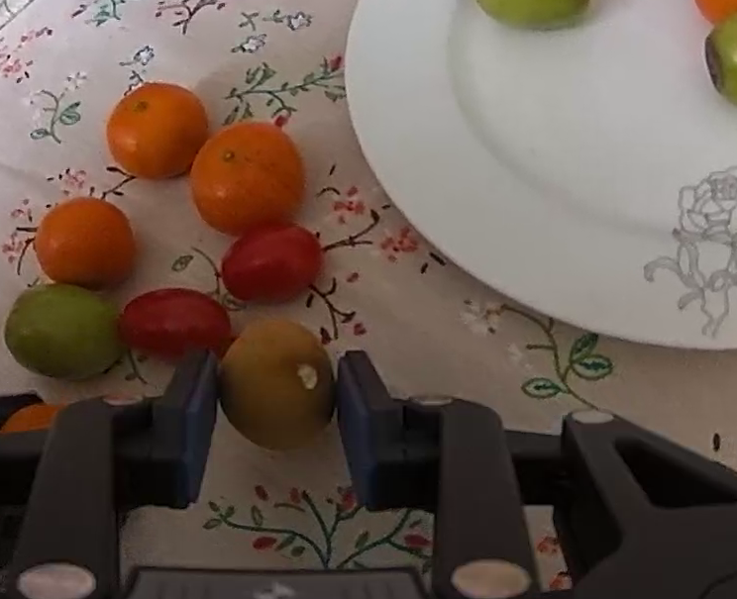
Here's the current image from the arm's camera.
Which of the spot at pixel [694, 414] or the spot at pixel [570, 501] is the shorter distance from the camera? Answer in a sentence.

The nearer one is the spot at pixel [570, 501].

Is the spot at pixel [473, 552] farther from the camera than the spot at pixel [27, 387], or is it the other way around? Answer in a sentence.

I'd go with the spot at pixel [27, 387].

What depth would a depth sensor at the camera report for the spot at pixel [515, 417]? Round it. Answer in a sentence.

It's 7 inches away.

Tell me the distance from the viewpoint to the spot at pixel [237, 259]. Round it. Tell me briefly.

Approximately 8 inches.

How far back from the lens is the spot at pixel [448, 235]? Round it. Answer in a sentence.

That's 7 inches.

Work out how far the spot at pixel [694, 414] is from the spot at pixel [570, 501]. Round it. Answer in a sentence.

I'd say 3 inches.

